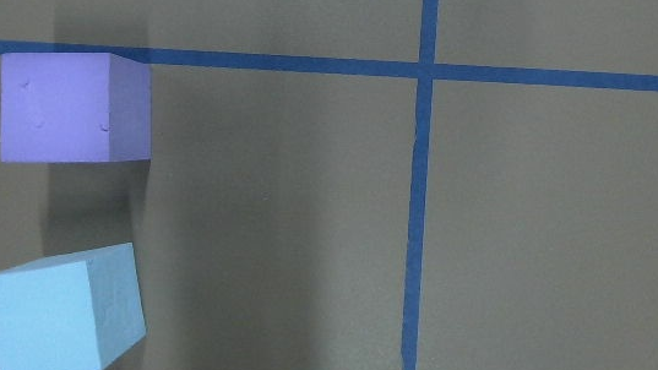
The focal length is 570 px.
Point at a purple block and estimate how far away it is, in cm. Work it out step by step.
Position in the image: (72, 105)
Endpoints: (75, 53), (75, 162)
Size in the image = 162 - 53 = 109 px
Actual size ≈ 6.0 cm
Distance = focal length · actual size / size in the image = 570 · 6.0 / 109 = 31.4 cm
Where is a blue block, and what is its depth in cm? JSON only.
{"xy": [63, 315], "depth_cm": 30.4}
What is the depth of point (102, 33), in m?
0.371
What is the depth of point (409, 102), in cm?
36.3
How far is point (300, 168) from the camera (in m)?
0.364
